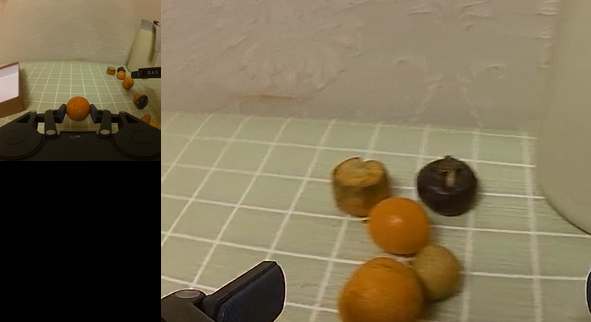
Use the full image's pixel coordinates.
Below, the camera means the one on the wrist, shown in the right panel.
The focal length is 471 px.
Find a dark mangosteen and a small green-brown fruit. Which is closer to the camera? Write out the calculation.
Dark mangosteen: at (448, 187), depth ~ 27.6 cm
Small green-brown fruit: at (437, 271), depth ~ 22.0 cm
Depths: 22.0 < 27.6
Closer to the camera: small green-brown fruit
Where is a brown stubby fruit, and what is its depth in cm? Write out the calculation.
Pixel: (359, 187)
Endpoints: (333, 192), (390, 182)
Span in the image = sqrt((390 - 333)**2 + (192 - 182)**2) = 58 px
True span ~ 3.5 cm
Distance from the camera = focal length * true span / span in the image = 471 * 3.5 / 58 = 28.4 cm
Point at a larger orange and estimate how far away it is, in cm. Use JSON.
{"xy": [379, 299], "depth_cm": 19.3}
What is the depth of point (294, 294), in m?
0.23
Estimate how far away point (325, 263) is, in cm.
25.0
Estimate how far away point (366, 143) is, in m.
0.34
